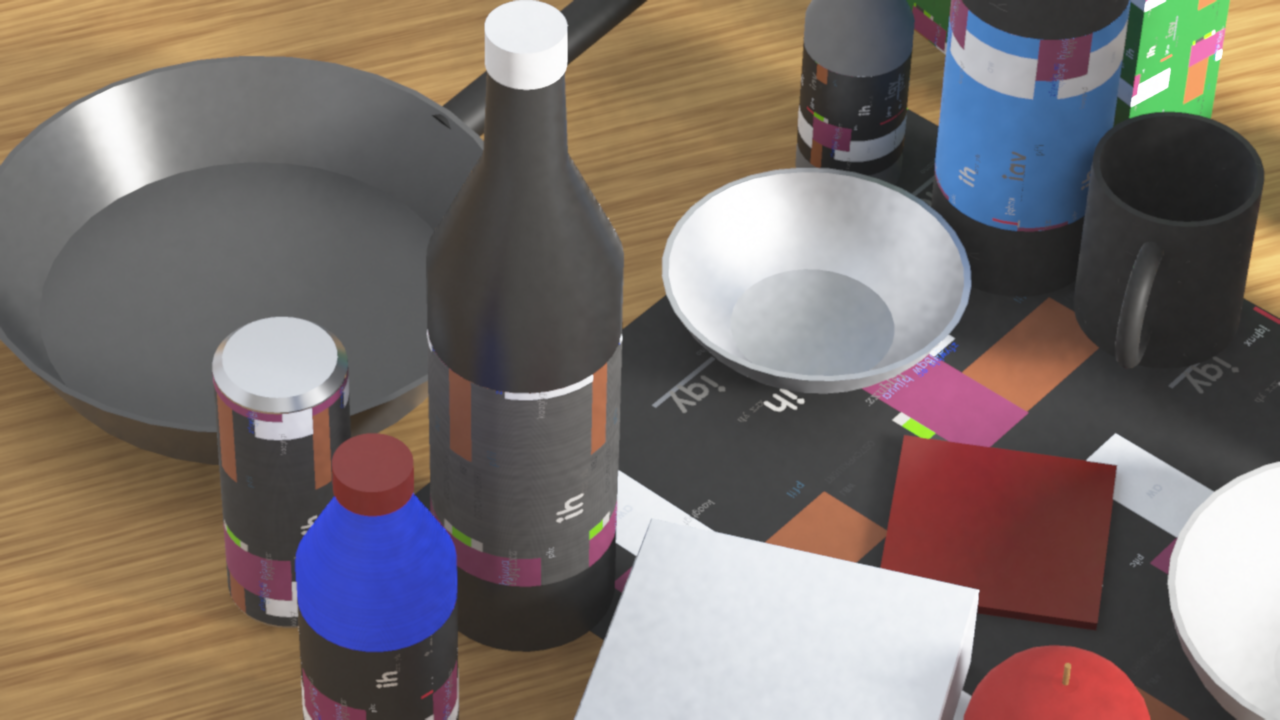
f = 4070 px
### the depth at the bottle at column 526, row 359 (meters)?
1.55 m

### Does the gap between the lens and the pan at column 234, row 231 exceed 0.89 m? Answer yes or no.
yes

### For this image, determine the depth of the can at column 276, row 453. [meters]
1.59 m

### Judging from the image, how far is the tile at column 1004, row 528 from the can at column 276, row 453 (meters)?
0.32 m

